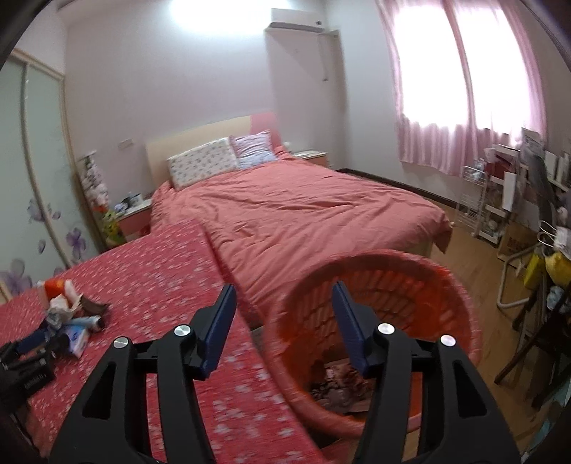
[INFO] the spot at column 141, row 144 depth (from camera): 1.73m.
[INFO] range to the spot at column 199, row 106: 1.87m.
[INFO] depth of the spot at column 406, row 180: 2.26m.
[INFO] the spot at column 180, row 102 / the spot at column 203, row 297 distance: 2.26m.
